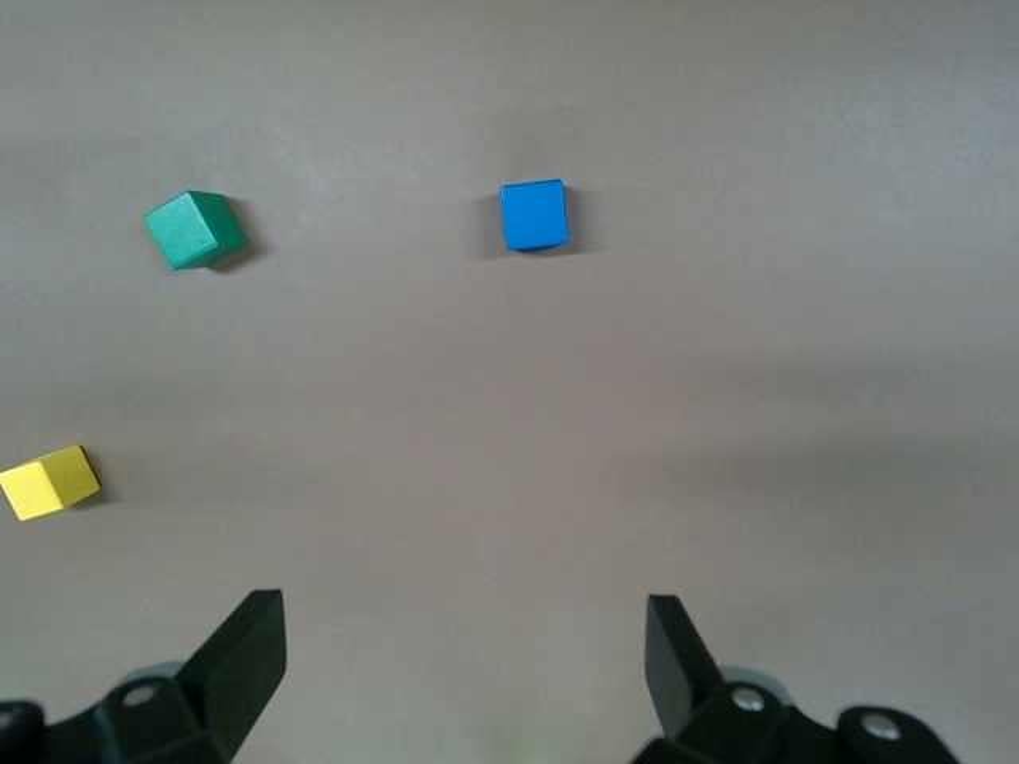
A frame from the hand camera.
blue cube (x, y)	(535,215)
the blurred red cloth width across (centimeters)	no blurred red cloth in view
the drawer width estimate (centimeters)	not visible
